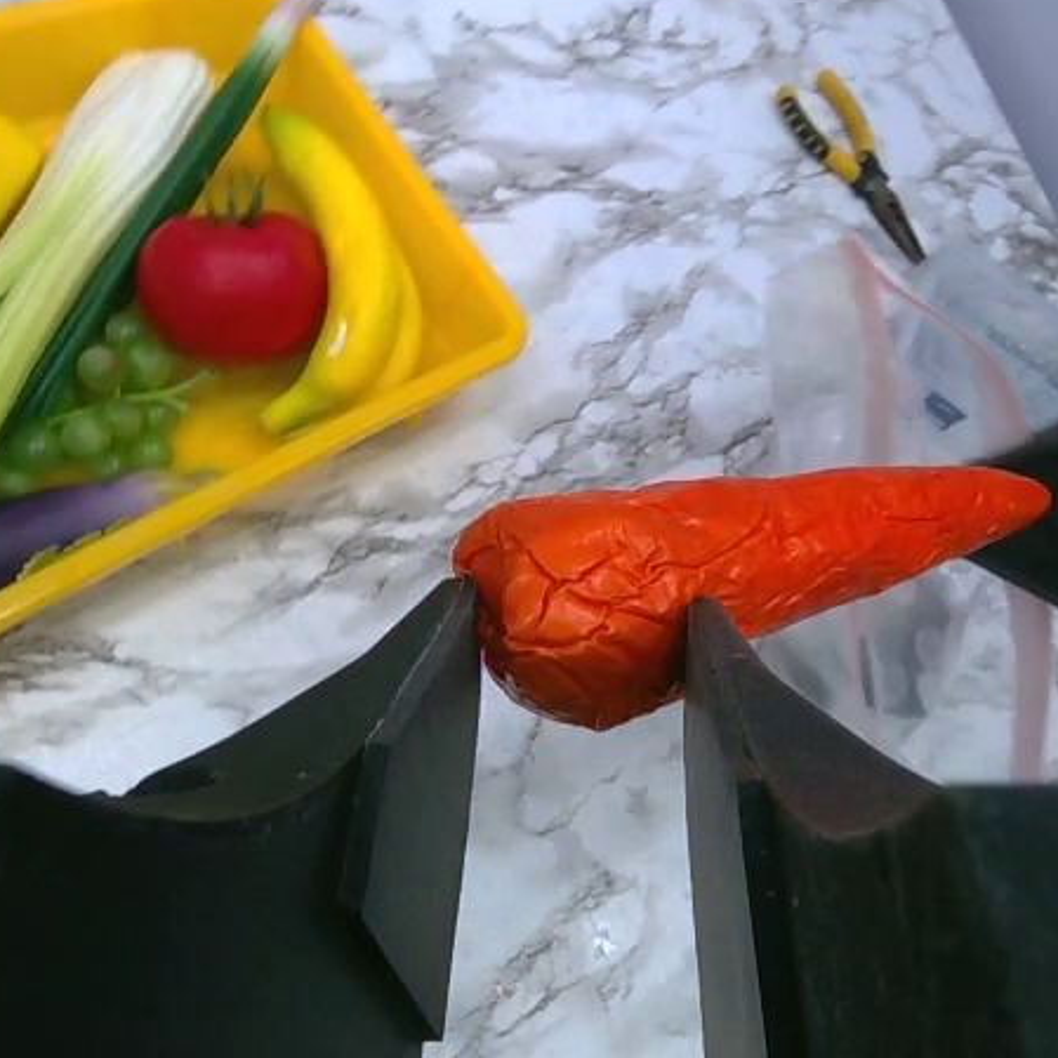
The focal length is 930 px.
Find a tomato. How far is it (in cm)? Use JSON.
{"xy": [229, 286], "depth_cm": 39.2}
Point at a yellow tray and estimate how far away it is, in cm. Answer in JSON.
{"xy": [27, 57], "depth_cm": 41.8}
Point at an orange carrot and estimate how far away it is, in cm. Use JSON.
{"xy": [592, 576], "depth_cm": 13.4}
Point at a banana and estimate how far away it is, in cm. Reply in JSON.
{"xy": [352, 356], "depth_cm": 41.9}
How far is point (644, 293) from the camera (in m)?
0.57
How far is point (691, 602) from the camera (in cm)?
13.9
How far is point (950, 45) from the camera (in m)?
0.78
